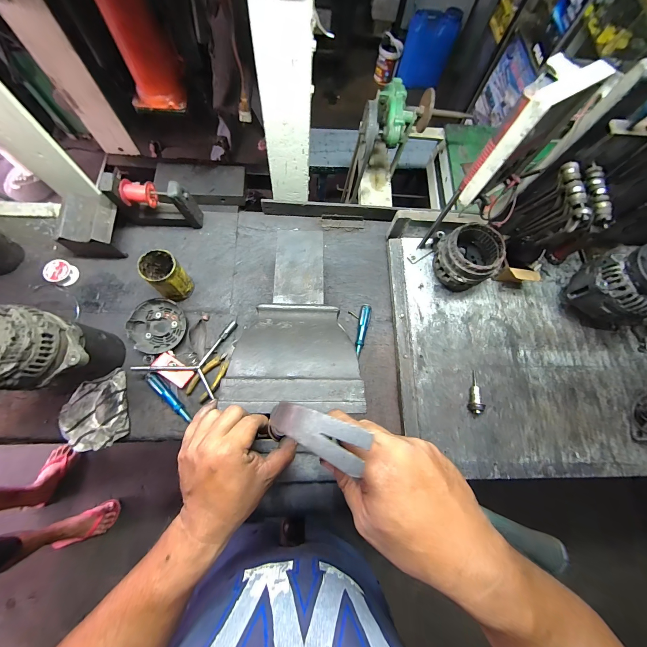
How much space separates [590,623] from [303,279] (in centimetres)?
53.5

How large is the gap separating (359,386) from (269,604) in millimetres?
246

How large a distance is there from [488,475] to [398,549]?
1.693ft

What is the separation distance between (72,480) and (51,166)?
4.283ft

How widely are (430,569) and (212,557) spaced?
218 mm

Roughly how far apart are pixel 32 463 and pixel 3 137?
1.388 meters

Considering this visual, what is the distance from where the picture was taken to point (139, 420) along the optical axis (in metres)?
0.606

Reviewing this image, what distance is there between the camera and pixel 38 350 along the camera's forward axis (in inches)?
16.90

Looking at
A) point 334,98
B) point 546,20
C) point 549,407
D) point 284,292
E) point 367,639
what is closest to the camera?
point 367,639

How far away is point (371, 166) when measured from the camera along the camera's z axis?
3.106ft

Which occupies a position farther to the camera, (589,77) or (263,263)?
(263,263)

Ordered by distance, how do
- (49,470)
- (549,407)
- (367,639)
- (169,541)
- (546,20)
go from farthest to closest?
(49,470) > (546,20) > (549,407) > (169,541) > (367,639)

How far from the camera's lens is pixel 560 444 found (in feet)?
2.041

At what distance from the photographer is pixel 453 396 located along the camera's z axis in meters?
0.630

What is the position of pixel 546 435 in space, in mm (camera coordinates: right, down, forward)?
(505, 254, 623)

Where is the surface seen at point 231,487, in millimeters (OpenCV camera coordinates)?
(-95, 169, 284)

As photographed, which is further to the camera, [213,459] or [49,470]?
[49,470]

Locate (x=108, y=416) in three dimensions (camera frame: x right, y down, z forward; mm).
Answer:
(-452, 195, 579)

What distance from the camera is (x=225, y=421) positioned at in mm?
315

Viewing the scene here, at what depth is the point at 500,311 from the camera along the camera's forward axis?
70.6 cm

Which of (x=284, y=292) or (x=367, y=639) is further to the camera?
(x=284, y=292)

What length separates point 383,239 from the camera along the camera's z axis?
2.545 feet

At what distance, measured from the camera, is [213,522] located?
28.3 centimetres
